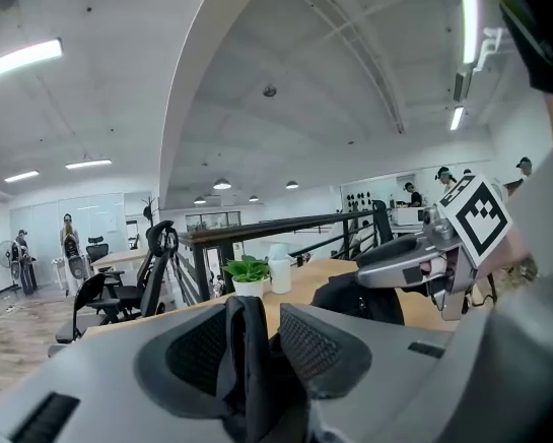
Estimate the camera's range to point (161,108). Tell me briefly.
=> About 234 centimeters from the camera.
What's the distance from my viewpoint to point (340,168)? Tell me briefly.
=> I'd say 620 centimeters.
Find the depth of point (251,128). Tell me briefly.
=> Roughly 406 centimeters.
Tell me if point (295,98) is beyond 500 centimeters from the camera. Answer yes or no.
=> no
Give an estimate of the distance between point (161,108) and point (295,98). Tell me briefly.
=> 301 centimeters
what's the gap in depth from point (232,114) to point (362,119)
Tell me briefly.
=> Point (362,119) sits 68 centimeters further back.
